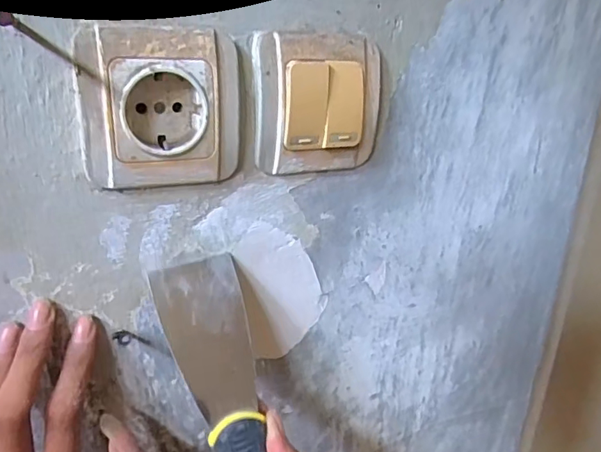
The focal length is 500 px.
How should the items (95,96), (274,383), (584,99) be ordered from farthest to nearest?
(584,99) > (274,383) > (95,96)

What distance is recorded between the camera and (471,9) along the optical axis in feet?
1.068

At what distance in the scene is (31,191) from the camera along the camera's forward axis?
0.811 ft

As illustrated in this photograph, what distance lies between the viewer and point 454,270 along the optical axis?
15.66 inches

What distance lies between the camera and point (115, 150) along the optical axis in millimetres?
248

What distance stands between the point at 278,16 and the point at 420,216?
0.569ft

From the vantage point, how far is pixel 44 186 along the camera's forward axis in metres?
0.249

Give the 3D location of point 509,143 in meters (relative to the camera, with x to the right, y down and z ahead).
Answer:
(0.160, -0.063, 0.380)

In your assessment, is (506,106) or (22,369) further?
(506,106)

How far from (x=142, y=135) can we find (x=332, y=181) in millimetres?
120

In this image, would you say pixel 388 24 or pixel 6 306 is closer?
pixel 6 306

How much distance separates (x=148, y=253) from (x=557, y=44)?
32.7 cm

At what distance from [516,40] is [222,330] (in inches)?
11.09

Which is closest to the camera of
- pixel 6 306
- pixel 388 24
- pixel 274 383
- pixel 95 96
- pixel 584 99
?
pixel 95 96

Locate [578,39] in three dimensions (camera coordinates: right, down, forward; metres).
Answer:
(0.210, -0.141, 0.376)

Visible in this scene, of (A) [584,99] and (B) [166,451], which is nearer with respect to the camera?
(B) [166,451]

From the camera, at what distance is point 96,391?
0.296m

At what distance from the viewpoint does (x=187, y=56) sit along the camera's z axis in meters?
0.249

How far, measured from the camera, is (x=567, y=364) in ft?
3.651

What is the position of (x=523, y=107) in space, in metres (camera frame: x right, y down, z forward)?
(0.168, -0.089, 0.374)

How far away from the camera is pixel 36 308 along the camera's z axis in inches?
10.35

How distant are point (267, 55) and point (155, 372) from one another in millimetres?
202

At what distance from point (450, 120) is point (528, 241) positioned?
0.149 m
